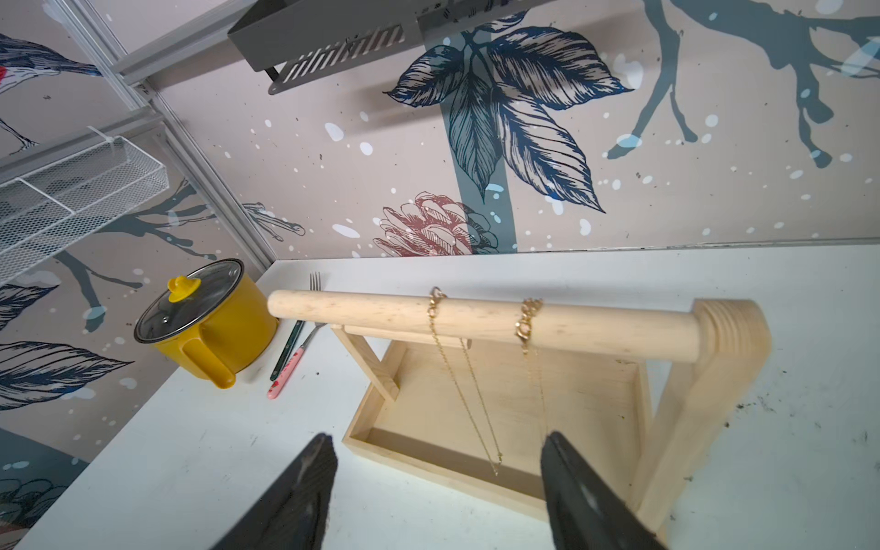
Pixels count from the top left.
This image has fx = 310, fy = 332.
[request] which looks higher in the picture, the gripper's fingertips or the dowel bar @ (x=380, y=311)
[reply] The dowel bar @ (x=380, y=311) is higher in the picture.
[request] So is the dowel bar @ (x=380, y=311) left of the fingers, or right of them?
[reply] To reach the dowel bar @ (x=380, y=311), the hand has to go left.
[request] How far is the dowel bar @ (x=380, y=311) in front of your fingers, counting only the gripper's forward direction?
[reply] Depth-wise, along the approach, the dowel bar @ (x=380, y=311) lies in front of the fingers by 7.6 cm.
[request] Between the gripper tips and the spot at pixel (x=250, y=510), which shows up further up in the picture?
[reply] The gripper tips are further up in the picture.
